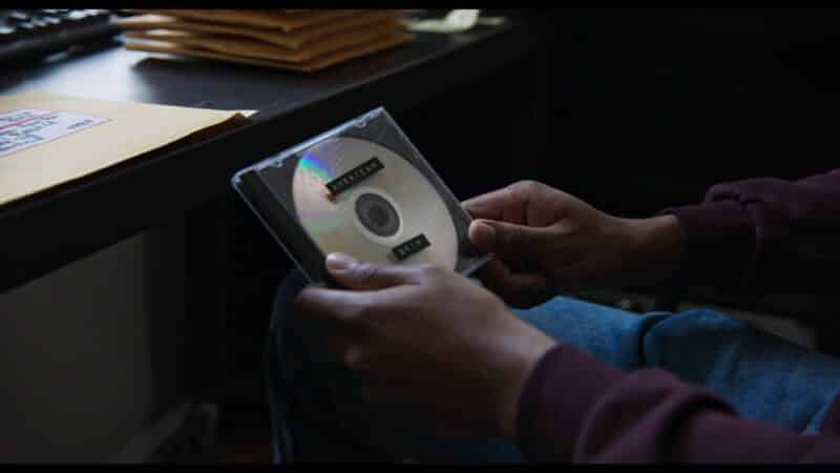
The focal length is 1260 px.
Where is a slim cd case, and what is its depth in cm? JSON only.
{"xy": [359, 200], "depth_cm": 77.2}
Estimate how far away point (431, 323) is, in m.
0.678
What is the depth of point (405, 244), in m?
0.769
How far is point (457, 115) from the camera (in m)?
1.268
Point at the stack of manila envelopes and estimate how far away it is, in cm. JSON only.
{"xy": [267, 35], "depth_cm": 96.8}
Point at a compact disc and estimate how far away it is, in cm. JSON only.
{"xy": [372, 205], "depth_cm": 77.8}
